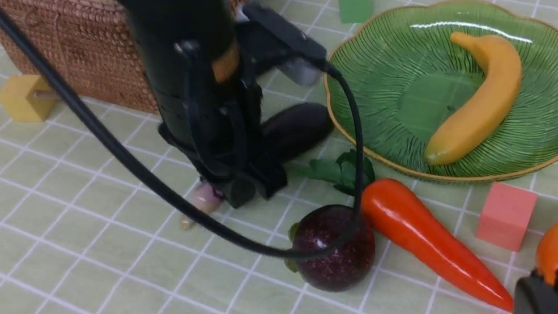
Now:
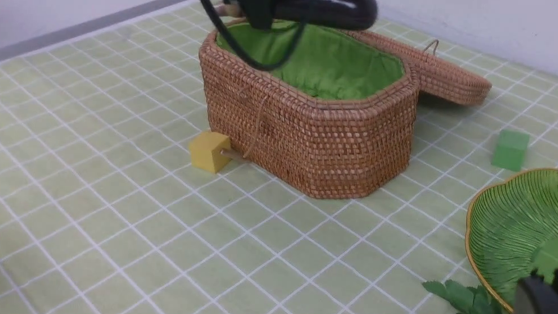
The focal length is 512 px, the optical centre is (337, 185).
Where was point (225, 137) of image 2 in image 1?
[37, 77]
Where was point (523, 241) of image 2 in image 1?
[387, 91]
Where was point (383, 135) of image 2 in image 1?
hidden
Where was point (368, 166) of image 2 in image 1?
hidden
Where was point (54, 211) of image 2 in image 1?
out of view
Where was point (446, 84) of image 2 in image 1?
out of view
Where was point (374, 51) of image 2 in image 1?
out of view
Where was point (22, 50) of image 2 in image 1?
out of view
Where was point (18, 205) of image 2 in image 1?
out of view
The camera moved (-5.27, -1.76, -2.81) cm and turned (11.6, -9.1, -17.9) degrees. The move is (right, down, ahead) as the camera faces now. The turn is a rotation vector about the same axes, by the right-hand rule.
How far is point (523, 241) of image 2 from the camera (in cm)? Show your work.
In image 1: (387, 91)
Lens distortion: small
Without the rotation = (387, 91) rotated by (-11.6, 9.1, 17.9) degrees = (480, 226)
Parallax in x = 480 - 523 = -43 px
Pixels from centre = 480 - 337 = 143 px
Depth = (focal length × move right - pixels from centre × move ahead) / parallax = (512 × (-5.27) - 143 × (-2.81)) / (-43) = (-2698.24 - (-401.83)) / (-43) = -2296.41 / (-43) = 53.4 cm
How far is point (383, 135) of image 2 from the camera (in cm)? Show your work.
In image 1: hidden, so can't triangulate
Depth by eye ≈ 54.5 cm
